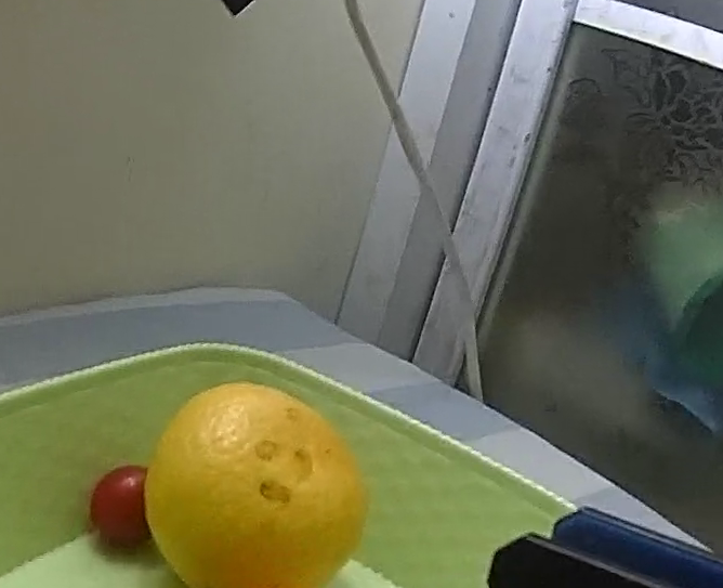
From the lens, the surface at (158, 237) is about 0.49 m away.
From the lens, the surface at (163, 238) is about 0.49 m away.
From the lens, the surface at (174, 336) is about 0.44 m away.
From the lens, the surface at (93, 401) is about 0.25 m away.
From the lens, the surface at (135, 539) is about 0.24 m away.
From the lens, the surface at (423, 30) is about 0.57 m away.
